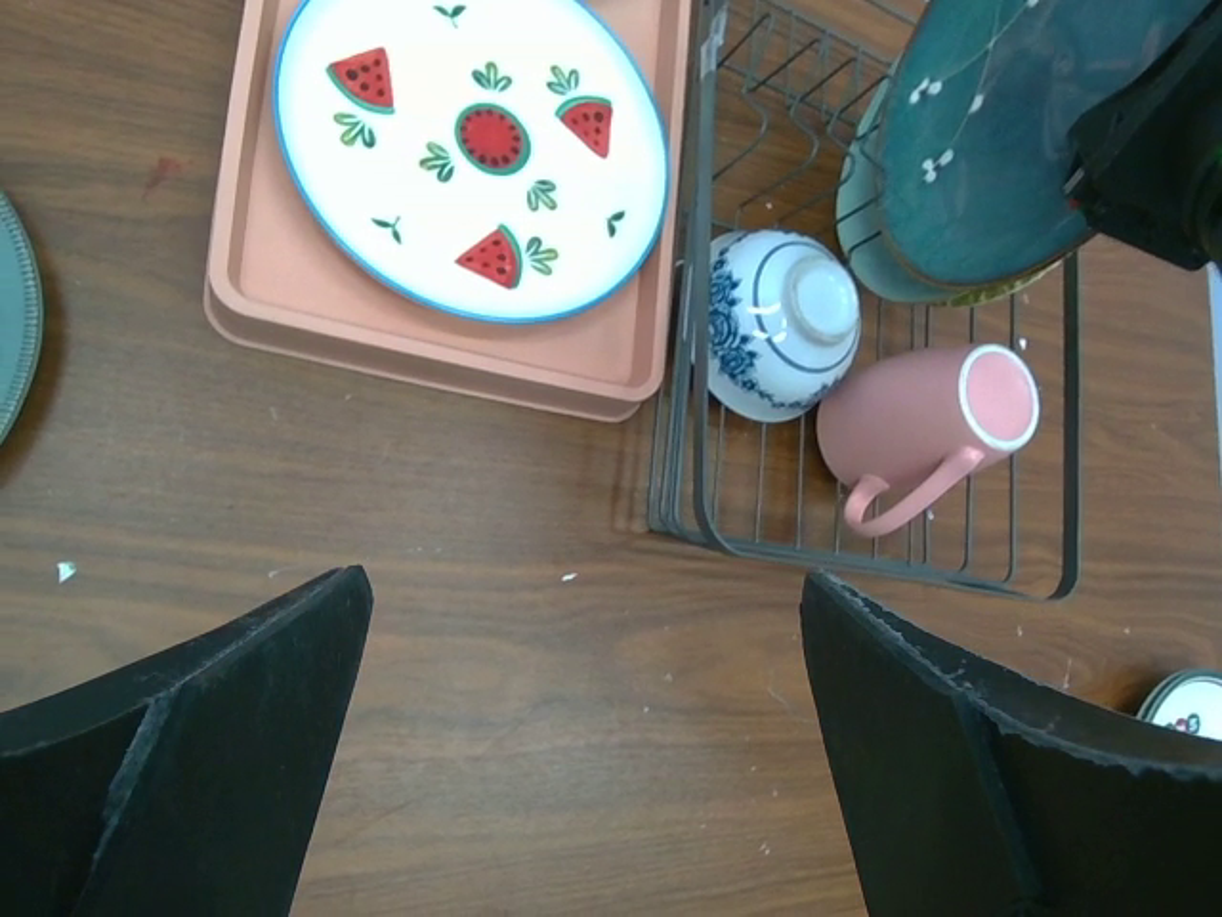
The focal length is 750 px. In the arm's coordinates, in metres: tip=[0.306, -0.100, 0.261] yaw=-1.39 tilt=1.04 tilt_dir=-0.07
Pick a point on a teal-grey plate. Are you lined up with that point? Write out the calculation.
Teal-grey plate: at (14, 316)
Where the gripper would land if lowered vertically: (407, 578)
Offset right in the image ≈ -0.167 m
Offset up in the image ≈ 0.108 m
Image right, in the arm's axes = (cos(yaw), sin(yaw)) = (cos(-1.39), sin(-1.39)) = (0.180, -0.984)
Image up, in the arm's axes = (-sin(yaw), cos(yaw)) = (0.984, 0.180)
Move = offset right × image right + offset up × image up = -0.167 × (0.180, -0.984) + 0.108 × (0.984, 0.180) = (0.076, 0.184) m
Target = tip + move = (0.306, -0.100) + (0.076, 0.184) = (0.382, 0.084) m
Distance to move = √(0.076² + 0.184²) = 0.199 m
Lined up (within 0.02 m)? 0.199 ≥ 0.02, so no
